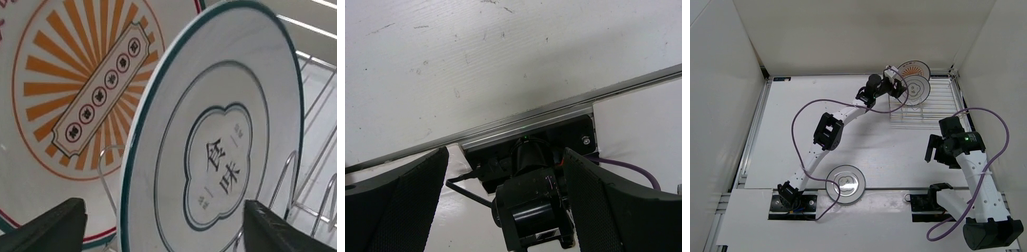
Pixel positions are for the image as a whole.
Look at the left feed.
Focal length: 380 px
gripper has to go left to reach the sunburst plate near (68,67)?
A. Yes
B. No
A
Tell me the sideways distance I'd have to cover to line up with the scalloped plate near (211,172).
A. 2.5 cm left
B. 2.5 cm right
B
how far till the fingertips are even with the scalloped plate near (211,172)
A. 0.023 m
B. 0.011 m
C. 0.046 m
C
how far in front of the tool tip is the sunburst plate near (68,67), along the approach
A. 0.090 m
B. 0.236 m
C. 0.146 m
A
